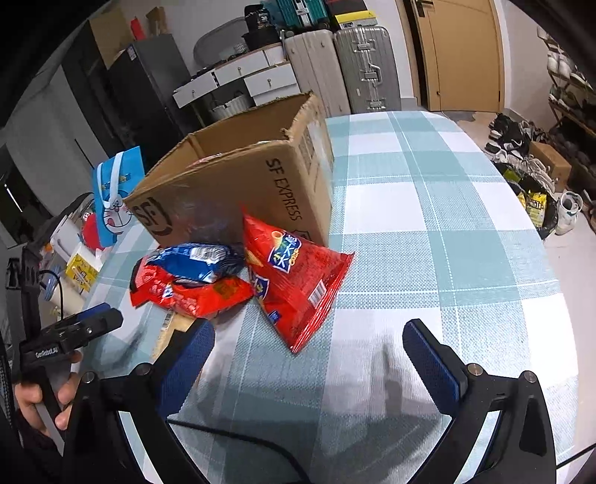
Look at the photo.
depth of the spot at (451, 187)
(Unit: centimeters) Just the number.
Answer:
23.0
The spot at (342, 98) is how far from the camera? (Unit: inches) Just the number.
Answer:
55.4
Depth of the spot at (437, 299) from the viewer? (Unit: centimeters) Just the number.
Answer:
16.0
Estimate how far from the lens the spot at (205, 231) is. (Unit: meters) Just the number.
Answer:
0.217
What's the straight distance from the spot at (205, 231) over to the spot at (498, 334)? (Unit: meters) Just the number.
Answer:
0.283
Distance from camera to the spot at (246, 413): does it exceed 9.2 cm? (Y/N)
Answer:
Y.
